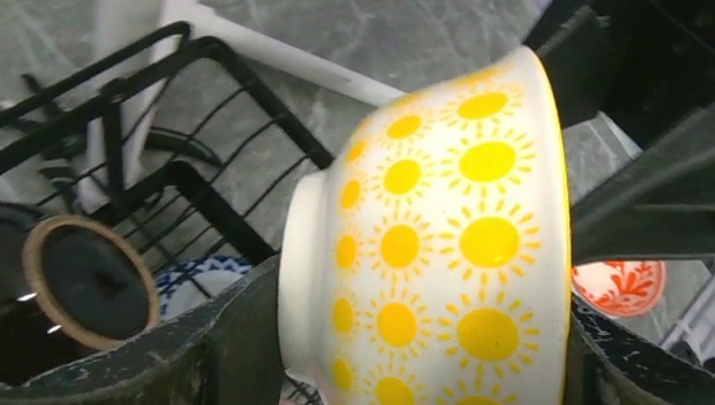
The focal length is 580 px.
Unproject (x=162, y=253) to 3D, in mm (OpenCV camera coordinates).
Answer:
(-152, 40, 480)

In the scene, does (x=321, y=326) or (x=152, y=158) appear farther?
(x=152, y=158)

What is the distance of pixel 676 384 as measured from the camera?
6.9cm

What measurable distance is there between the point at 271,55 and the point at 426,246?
1.632ft

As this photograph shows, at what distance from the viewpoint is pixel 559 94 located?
7.78 inches

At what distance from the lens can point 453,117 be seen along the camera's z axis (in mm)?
118

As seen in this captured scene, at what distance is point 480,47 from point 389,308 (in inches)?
26.04

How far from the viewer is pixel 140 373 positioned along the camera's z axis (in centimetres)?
8.0

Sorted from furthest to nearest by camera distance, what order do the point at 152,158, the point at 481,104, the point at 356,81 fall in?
the point at 356,81
the point at 152,158
the point at 481,104

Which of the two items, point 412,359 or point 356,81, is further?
point 356,81

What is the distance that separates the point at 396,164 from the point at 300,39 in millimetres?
530

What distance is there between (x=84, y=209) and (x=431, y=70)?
1.284 ft

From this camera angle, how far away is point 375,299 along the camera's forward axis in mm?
109

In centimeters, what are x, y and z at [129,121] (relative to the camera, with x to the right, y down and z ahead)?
(-11.5, -4.1, 31.3)

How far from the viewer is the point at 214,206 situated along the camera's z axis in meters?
0.477

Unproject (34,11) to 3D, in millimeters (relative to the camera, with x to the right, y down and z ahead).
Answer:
(-271, -162, 527)

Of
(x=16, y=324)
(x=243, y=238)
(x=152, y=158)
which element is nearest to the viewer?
(x=16, y=324)

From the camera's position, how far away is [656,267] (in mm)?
621

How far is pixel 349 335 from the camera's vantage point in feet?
0.366

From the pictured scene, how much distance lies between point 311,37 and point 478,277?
0.561 meters

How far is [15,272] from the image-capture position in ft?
0.615

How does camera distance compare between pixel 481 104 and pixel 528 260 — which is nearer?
pixel 528 260

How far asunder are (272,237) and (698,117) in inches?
16.73
